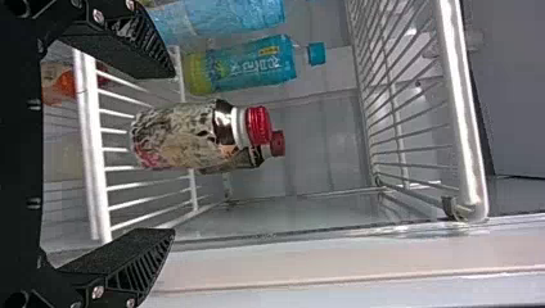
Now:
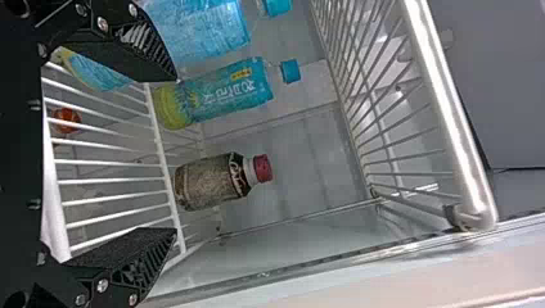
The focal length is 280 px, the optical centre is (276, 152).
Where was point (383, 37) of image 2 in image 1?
[413, 31]
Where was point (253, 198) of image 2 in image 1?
[263, 171]
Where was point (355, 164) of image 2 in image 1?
[364, 152]
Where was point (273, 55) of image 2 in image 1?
[301, 36]
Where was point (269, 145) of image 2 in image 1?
[285, 123]
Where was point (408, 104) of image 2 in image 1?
[425, 100]
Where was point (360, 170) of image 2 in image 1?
[368, 157]
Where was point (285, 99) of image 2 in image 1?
[307, 80]
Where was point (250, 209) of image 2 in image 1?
[258, 181]
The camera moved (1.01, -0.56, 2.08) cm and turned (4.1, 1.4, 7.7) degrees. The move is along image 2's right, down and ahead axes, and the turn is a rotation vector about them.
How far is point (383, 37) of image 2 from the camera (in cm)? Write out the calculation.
Same point in image 1: (413, 31)
Lens distortion: small
With the camera's turn undone = (413, 31) rotated by (-4.1, -1.4, -7.7) degrees = (385, 39)
Disparity in x = 385 − 383 = 2 px, too small to triangulate
Depth ≈ 51.9 cm
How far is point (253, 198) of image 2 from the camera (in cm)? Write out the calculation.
Same point in image 1: (263, 171)
Lens distortion: small
With the camera's turn undone = (263, 171) rotated by (-4.1, -1.4, -7.7) degrees = (260, 193)
Disparity in x = 260 − 253 = 7 px, too small to triangulate
Depth ≈ 52.7 cm
